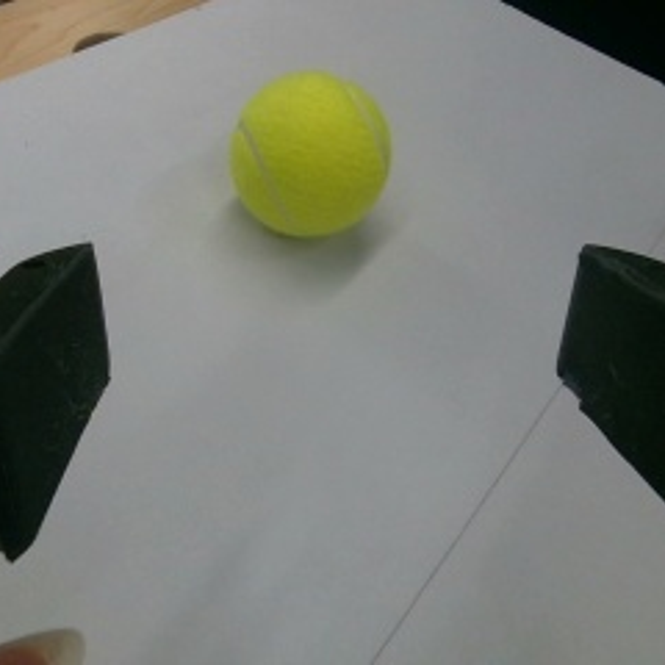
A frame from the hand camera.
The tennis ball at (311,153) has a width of 62 millimeters.
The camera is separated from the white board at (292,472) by 203 millimeters.
